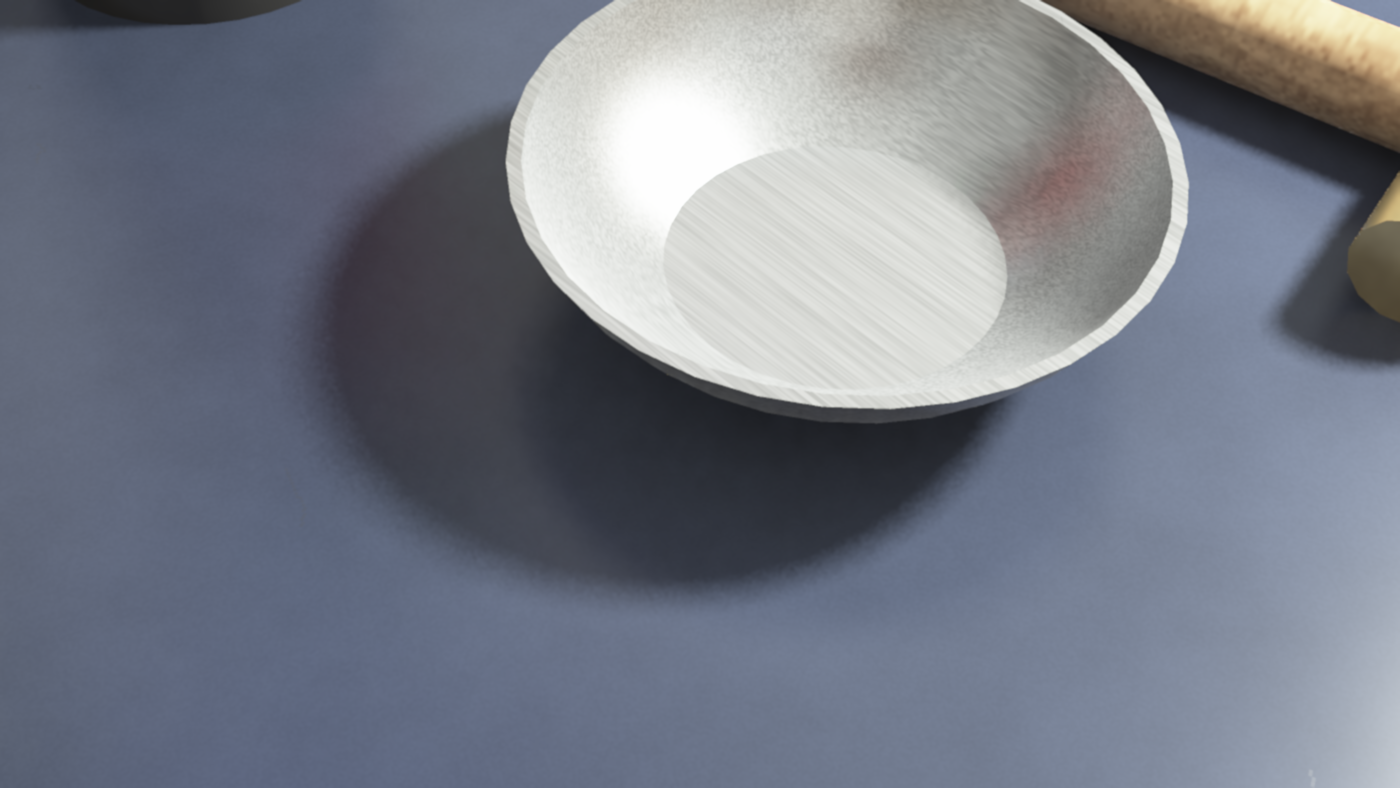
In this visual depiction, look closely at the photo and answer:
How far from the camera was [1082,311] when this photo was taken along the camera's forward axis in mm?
363

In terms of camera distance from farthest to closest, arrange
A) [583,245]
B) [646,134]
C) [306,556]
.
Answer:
1. [646,134]
2. [583,245]
3. [306,556]

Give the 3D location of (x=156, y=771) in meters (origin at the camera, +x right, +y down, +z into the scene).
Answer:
(-0.091, 0.064, 0.313)

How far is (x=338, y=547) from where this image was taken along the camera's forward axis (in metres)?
0.344

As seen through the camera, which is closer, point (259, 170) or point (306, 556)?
point (306, 556)

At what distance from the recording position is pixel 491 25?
0.447 meters

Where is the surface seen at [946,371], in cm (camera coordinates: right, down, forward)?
(4.9, -0.4, 36.9)

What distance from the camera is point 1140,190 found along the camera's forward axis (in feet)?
1.228

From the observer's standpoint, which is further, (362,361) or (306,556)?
(362,361)

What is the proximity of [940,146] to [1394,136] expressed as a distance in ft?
0.330

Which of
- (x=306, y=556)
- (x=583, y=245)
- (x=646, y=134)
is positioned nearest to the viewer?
(x=306, y=556)

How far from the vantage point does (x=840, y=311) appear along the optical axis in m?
0.381

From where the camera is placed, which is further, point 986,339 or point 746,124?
point 746,124

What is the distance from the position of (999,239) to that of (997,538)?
0.077 meters

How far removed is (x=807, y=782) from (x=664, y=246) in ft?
0.418

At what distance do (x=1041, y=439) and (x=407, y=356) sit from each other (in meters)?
0.128

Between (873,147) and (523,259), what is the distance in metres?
0.083

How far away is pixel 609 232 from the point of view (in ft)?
1.260

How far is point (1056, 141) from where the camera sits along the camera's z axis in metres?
0.397

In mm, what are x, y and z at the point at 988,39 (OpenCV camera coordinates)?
(63, -78, 407)

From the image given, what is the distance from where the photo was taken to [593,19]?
0.394 metres

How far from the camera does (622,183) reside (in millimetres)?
394

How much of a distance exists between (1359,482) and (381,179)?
0.703 feet
